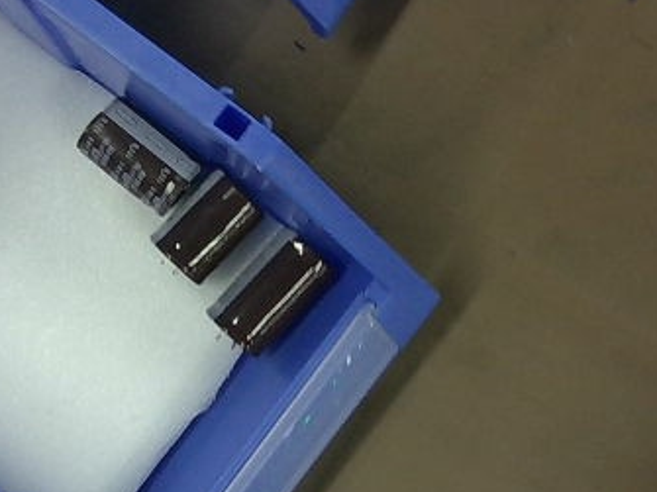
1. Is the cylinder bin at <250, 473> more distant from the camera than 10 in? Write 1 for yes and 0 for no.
1
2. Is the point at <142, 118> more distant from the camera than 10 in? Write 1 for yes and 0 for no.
1
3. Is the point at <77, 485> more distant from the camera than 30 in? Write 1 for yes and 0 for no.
0
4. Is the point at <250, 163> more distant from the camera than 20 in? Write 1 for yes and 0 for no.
0
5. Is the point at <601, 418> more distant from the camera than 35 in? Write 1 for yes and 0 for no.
0
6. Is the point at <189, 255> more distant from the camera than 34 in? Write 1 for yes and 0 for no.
0
